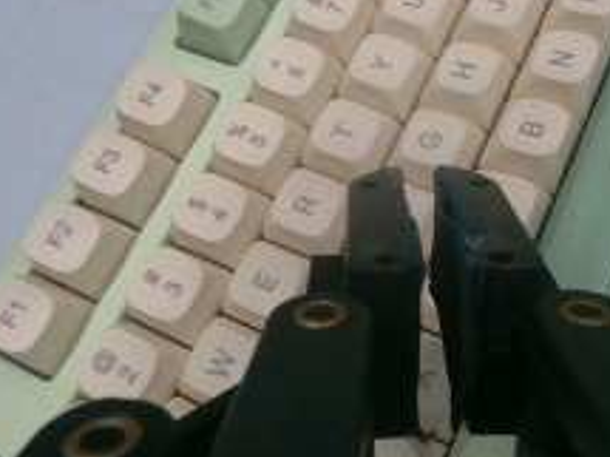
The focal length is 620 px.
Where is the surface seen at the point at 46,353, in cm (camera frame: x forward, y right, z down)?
(13.7, -5.4, 2.7)

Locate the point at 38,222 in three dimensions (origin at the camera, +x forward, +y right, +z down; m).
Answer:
(0.144, -0.058, -0.001)

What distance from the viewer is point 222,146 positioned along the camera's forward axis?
0.141m

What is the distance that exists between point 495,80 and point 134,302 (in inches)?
3.57

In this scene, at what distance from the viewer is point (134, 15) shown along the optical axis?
8.72 inches

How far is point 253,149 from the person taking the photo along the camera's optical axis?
0.140 m

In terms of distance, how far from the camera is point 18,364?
0.143 metres

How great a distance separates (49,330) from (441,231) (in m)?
0.087

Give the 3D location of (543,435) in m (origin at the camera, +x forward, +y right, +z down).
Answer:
(0.073, 0.030, 0.026)

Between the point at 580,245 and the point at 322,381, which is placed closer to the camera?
the point at 322,381

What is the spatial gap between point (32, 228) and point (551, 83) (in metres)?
0.117

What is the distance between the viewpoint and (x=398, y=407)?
0.083 metres

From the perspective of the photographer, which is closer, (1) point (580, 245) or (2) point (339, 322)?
(2) point (339, 322)

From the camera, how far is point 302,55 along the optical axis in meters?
0.146

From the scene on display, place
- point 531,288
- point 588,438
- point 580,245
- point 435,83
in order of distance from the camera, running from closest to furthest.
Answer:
point 588,438 → point 531,288 → point 580,245 → point 435,83

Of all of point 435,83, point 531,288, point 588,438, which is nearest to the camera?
point 588,438

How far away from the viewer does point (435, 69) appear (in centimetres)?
14.0

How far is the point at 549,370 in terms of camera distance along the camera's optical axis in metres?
0.068

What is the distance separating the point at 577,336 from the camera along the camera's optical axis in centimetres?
6.8

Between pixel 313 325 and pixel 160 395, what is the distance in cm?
6.5

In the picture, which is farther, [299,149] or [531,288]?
[299,149]

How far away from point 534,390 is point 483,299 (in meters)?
0.014

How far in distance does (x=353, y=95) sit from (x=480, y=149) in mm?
32
